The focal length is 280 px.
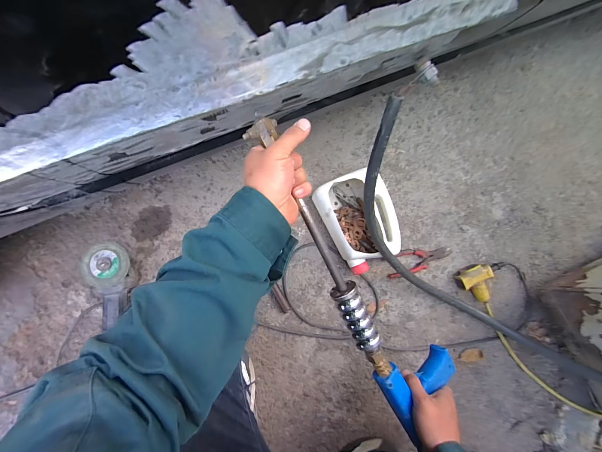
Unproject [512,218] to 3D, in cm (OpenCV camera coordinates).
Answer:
(58.0, -2.2, 75.9)

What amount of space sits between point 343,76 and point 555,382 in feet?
2.958

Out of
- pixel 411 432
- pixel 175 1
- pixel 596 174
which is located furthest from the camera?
pixel 596 174

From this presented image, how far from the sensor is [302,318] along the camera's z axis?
0.686 meters

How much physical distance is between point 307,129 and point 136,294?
0.255 m

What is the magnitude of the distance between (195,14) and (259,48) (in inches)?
2.60

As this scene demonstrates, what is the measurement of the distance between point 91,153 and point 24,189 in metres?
0.088

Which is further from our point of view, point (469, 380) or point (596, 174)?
point (596, 174)

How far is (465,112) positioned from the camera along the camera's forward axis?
31.59 inches

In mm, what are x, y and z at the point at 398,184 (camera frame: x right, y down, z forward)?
(268, -115, 759)

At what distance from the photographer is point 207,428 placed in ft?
1.154

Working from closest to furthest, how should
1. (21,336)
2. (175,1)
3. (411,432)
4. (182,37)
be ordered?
(175,1) < (182,37) < (411,432) < (21,336)

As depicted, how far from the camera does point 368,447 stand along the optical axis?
627mm

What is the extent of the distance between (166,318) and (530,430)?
91.6 centimetres

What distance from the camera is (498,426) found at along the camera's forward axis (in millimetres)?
680

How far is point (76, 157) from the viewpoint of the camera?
285 mm

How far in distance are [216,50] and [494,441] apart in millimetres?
976

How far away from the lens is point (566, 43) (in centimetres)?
87.3

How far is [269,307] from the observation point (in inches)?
27.24

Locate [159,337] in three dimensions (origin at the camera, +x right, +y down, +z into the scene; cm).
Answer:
(-13.2, 10.4, 25.6)

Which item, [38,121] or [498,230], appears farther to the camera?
[498,230]

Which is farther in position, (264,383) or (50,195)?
(264,383)

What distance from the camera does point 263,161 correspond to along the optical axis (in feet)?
1.010
